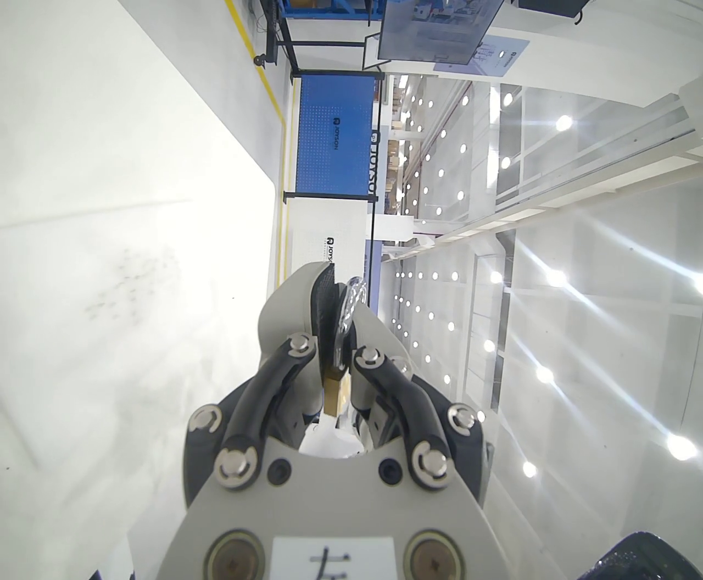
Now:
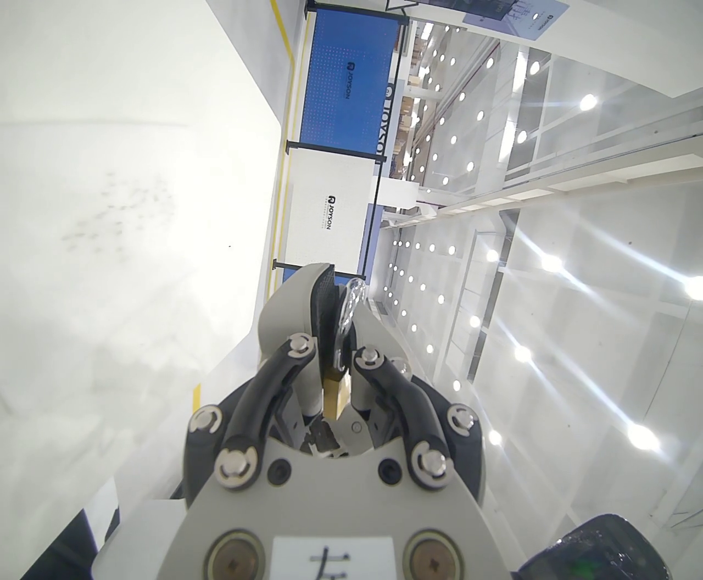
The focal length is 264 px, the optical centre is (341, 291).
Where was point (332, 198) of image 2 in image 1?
[330, 239]
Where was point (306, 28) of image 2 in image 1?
[293, 93]
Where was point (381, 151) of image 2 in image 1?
[373, 191]
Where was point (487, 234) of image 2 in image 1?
[488, 256]
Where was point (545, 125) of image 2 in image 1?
[526, 149]
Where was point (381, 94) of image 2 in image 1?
[367, 141]
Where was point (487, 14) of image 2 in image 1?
[455, 59]
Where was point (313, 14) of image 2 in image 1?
[298, 80]
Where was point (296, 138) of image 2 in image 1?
[292, 189]
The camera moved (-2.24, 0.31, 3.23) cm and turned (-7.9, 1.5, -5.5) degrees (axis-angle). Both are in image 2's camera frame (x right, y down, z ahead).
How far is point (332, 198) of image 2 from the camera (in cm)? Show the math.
In image 1: (330, 239)
Lens distortion: small
With the camera's turn undone = (330, 239) rotated by (7.9, -1.5, 5.5) degrees = (330, 199)
Parallax in x = 330 - 332 = -2 px, too small to triangulate
Depth by eye ≈ 323.8 cm
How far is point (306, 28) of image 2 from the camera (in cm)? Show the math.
In image 1: (293, 93)
Lens distortion: too large to triangulate
Depth by eye ≈ 281.1 cm
